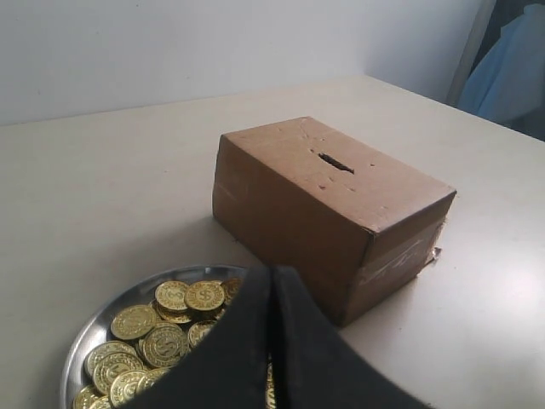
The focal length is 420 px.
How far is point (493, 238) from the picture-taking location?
51.2 cm

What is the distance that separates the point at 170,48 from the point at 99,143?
22.1cm

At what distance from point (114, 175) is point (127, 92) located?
9.13 inches

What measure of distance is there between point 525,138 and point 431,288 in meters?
0.563

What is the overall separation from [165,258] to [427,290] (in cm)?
25.9

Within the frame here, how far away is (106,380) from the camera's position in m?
0.284

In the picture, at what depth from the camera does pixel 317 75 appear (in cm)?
97.9

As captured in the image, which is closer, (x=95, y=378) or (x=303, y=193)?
(x=95, y=378)

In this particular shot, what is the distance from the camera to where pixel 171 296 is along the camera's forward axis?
0.354 meters

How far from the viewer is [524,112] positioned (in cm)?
152.2

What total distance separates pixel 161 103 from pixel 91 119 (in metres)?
0.133

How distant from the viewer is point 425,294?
41.3 centimetres

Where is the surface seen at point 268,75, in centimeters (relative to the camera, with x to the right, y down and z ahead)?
(-0.5, -23.3, 88.6)

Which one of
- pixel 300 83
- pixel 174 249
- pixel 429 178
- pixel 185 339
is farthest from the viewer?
pixel 300 83

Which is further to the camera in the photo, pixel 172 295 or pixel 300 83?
pixel 300 83

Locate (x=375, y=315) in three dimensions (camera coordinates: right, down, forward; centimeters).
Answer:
(9.4, 11.7, 38.1)

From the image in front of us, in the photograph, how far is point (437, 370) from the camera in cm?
33.9

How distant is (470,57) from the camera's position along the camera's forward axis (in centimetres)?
136.8

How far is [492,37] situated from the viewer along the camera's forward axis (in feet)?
4.706

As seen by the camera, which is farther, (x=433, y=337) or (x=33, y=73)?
(x=33, y=73)

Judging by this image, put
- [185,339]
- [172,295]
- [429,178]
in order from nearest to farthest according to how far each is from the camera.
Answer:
[185,339], [172,295], [429,178]

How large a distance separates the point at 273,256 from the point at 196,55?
0.483 m

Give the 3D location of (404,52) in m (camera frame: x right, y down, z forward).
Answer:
(0.362, -0.362, 1.148)
